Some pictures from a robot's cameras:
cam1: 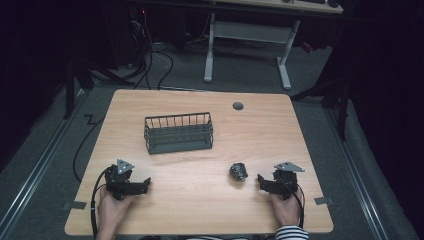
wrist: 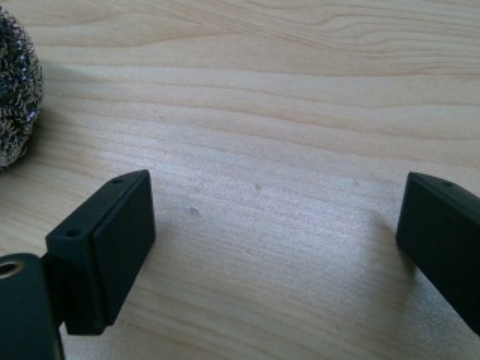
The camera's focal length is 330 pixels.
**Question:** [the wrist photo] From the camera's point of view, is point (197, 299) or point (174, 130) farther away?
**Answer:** point (174, 130)

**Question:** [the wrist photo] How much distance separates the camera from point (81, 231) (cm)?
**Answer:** 6.2 cm

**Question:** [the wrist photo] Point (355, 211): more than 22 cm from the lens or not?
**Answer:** no

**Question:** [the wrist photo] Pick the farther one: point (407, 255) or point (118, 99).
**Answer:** point (118, 99)

